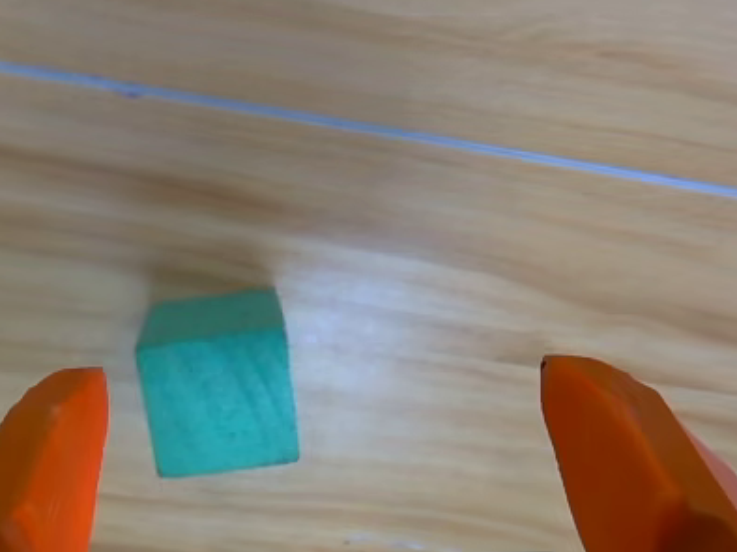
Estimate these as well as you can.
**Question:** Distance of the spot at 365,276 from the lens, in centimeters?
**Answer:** Approx. 23.5 cm.

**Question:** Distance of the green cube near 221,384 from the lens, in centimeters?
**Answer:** Approx. 19.2 cm.

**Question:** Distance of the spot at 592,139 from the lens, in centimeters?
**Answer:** Approx. 23.8 cm.

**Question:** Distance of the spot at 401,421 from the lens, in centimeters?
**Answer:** Approx. 25.0 cm.

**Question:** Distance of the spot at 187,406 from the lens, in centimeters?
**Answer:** Approx. 19.2 cm.

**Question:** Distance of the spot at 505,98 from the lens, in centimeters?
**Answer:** Approx. 23.0 cm.

